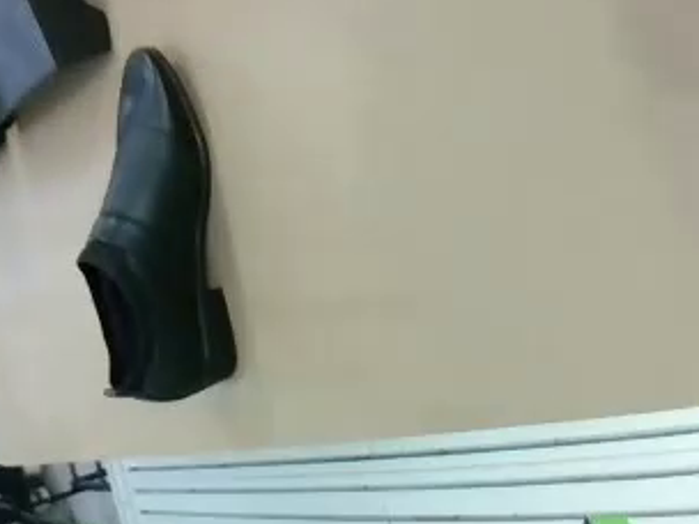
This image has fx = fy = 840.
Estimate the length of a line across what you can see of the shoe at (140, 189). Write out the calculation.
Real size ~ 26.1 cm
Endpoints: (124, 67), (169, 398)
Apparent size = sqrt((169 - 124)**2 + (398 - 67)**2) = 334 px
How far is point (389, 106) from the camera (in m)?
0.50
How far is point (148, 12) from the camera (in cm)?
65.0
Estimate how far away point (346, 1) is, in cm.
50.6
